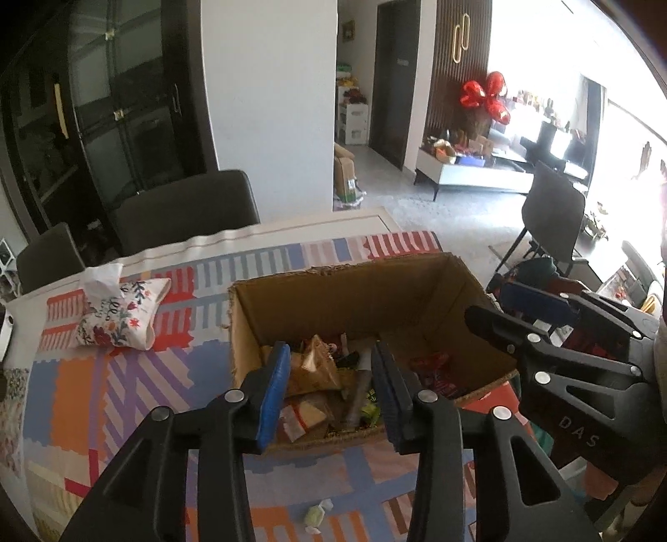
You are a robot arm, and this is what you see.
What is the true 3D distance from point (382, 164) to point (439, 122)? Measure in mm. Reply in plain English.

Straight-line distance, point (382, 164) to point (439, 122): 890 mm.

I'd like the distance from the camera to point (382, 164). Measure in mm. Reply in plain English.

The picture puts point (382, 164) at a depth of 2672 mm.

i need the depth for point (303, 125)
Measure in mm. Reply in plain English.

Looking through the camera, point (303, 125) is about 1074 mm away.

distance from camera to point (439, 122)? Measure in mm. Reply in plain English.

The range from the camera to point (439, 122) is 1911 mm.

